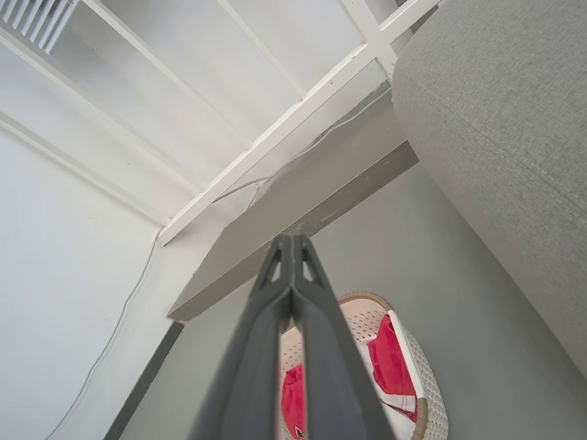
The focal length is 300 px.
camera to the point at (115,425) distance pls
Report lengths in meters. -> 0.926 metres.
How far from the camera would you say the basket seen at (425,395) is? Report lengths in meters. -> 0.322 metres.
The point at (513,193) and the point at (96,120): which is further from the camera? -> The point at (96,120).
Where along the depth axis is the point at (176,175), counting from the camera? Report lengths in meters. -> 0.999 metres.
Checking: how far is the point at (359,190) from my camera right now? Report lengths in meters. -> 0.764 metres.
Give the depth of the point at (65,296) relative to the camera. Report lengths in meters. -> 0.830 metres.
